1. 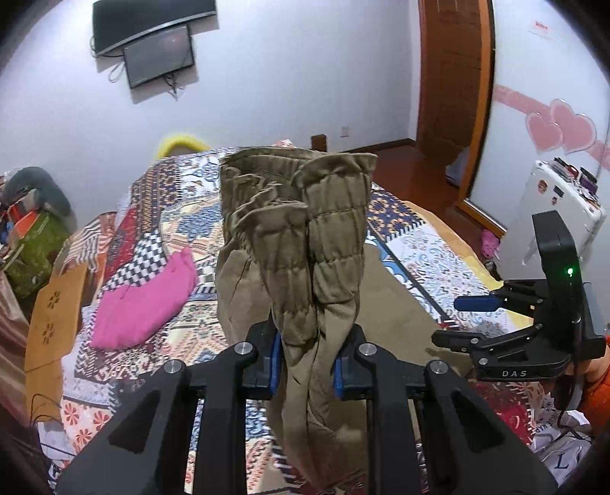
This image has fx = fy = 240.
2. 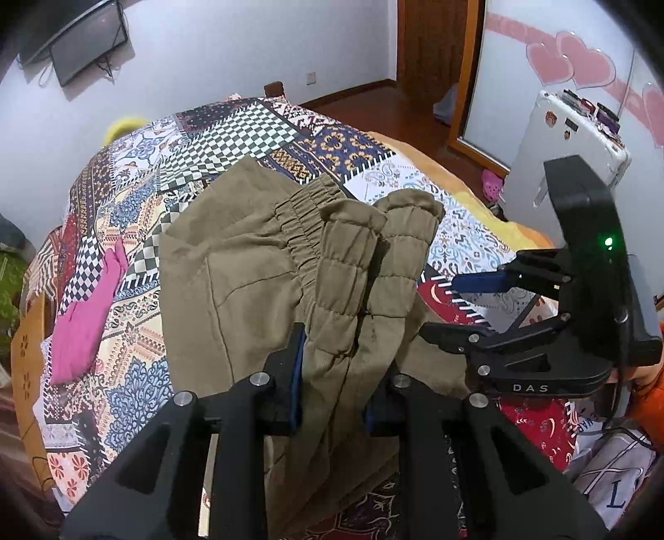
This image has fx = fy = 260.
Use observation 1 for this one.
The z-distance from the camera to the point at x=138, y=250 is 443 mm.
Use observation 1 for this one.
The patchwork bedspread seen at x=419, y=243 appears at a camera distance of 378 mm.
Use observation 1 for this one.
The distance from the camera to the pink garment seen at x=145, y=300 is 353 mm.
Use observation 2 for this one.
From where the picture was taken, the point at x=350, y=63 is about 1559 mm away.
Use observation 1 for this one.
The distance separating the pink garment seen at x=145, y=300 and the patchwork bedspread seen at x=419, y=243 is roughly 509 mm.
